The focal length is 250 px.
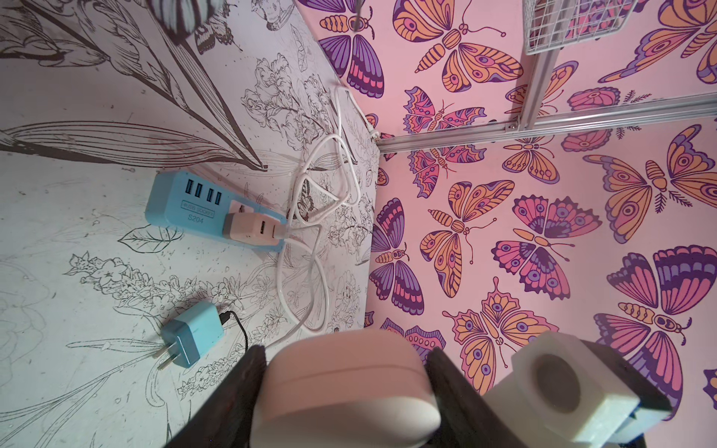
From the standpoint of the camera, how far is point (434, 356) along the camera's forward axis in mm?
88

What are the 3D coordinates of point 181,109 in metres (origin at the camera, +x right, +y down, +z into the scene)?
(-0.169, -0.105, 0.258)

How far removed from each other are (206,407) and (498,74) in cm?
69.1

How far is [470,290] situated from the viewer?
639 mm

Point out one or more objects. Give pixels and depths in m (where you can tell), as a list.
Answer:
- pink adapter [253, 229]: 0.259 m
- pink headset case [345, 384]: 0.075 m
- blue power strip [182, 202]: 0.229 m
- white cable [300, 184]

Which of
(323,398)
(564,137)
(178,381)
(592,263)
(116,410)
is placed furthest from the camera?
(564,137)

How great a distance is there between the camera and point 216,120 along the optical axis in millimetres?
294

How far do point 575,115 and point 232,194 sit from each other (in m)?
0.757

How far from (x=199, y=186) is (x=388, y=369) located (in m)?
0.240

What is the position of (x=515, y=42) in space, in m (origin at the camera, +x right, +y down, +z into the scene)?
(0.323, -0.317, 0.480)

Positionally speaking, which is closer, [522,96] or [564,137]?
[522,96]

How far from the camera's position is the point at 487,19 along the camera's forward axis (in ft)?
1.471

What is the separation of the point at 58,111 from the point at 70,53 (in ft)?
0.140

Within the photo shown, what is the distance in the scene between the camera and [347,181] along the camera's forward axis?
23.76 inches

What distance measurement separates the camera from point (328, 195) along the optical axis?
523 millimetres

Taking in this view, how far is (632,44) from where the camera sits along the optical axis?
43.6cm

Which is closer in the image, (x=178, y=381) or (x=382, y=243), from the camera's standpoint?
(x=178, y=381)

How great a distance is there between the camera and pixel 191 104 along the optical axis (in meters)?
0.268
